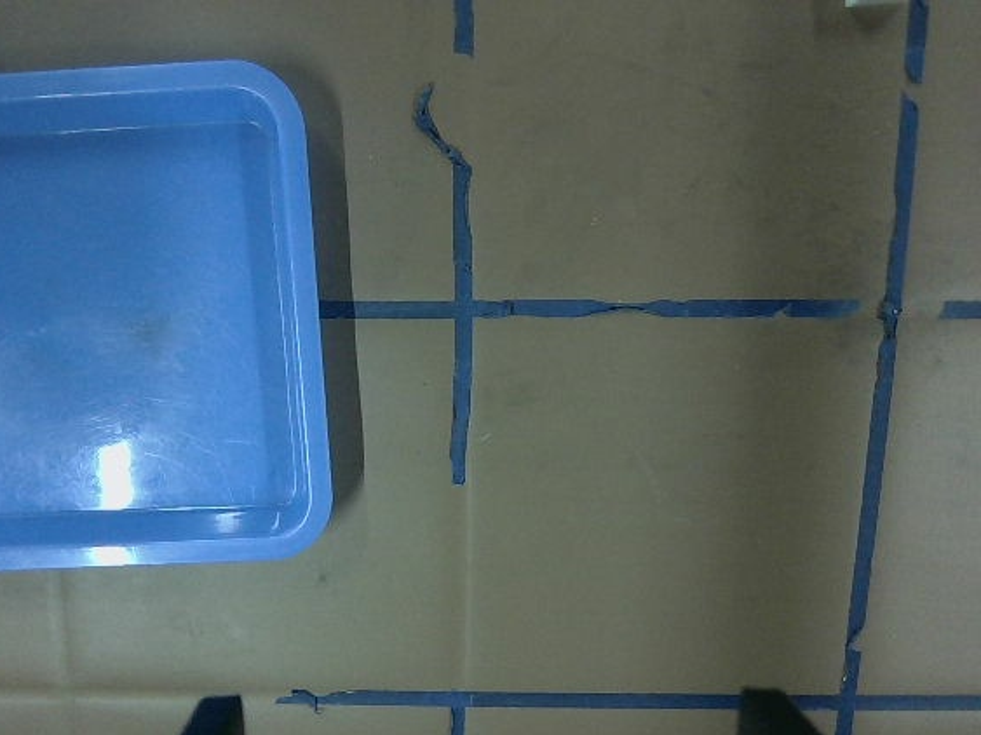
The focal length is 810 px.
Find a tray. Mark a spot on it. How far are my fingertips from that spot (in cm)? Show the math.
Where the fingertips would meet: at (486, 709), depth ≈ 16.0 cm
Tray: at (96, 364), depth ≈ 46.7 cm
Ahead = object depth - fingertip depth = 46.7 - 16.0 = 30.7 cm
Right of the fingertips ≈ -20.2 cm
Down from the fingertips ≈ -8.8 cm
Total distance = √(ahead² + right² + down²) = √(30.7² + (-20.2)² + (-8.8)²) = 37.8 cm
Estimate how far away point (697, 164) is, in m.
0.438
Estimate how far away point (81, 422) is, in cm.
47.4
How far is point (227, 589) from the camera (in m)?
0.494
